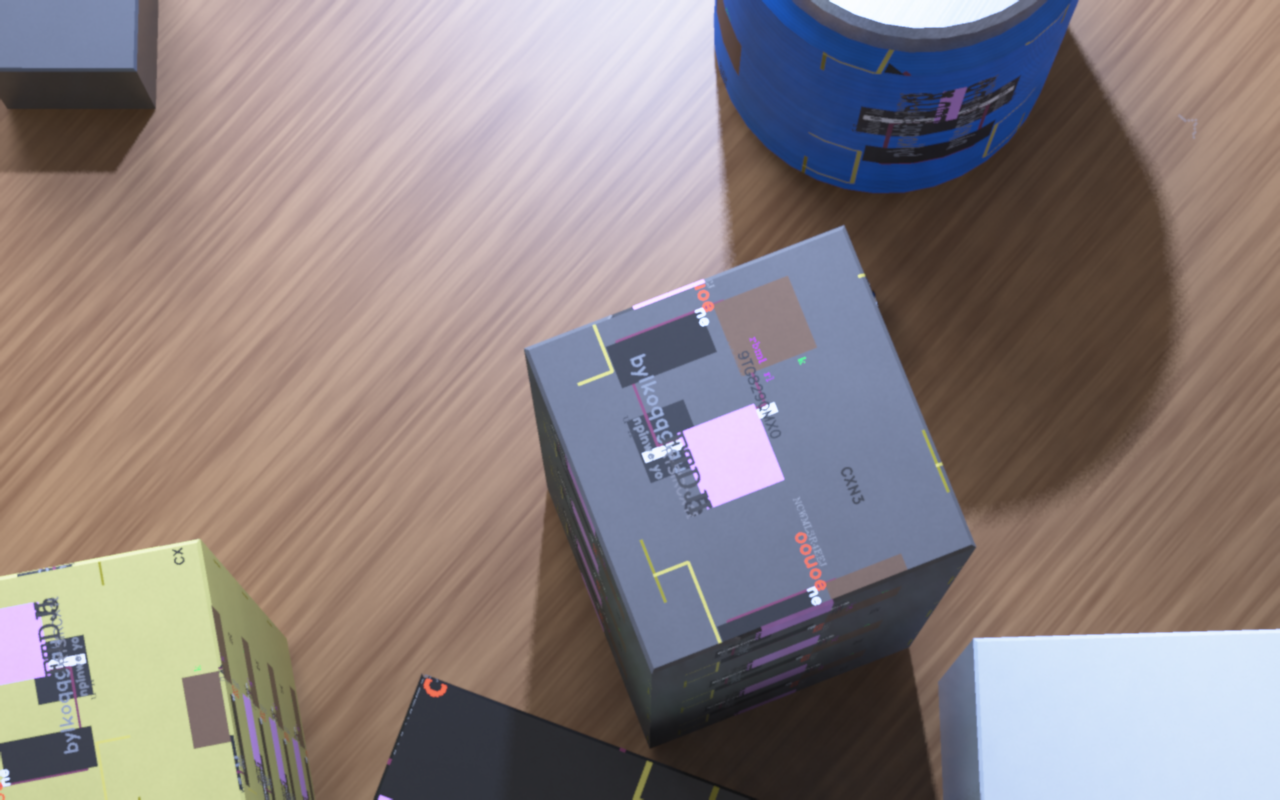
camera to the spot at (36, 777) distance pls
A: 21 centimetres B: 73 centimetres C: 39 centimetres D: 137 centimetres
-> B
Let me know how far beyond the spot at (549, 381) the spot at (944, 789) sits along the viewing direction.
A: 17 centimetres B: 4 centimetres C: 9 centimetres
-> A
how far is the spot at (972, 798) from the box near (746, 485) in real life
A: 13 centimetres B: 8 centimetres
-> A
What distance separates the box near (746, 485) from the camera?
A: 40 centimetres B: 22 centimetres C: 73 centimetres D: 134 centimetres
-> C
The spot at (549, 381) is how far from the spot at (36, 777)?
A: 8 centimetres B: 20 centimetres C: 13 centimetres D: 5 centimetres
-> C
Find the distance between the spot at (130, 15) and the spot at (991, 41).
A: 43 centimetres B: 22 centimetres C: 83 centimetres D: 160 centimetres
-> B
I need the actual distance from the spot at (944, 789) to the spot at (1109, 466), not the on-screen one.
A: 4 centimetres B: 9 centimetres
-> B
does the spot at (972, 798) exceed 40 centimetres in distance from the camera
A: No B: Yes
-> B
